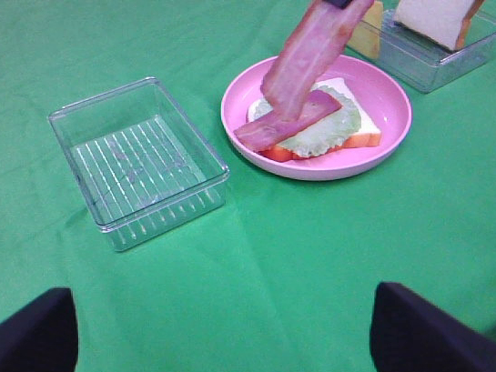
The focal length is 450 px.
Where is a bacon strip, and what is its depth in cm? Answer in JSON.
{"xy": [313, 45], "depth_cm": 40.4}
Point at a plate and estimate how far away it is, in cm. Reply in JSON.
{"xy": [379, 93], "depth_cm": 53.8}
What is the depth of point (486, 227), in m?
0.428
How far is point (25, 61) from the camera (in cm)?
66.9
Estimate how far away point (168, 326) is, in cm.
38.2
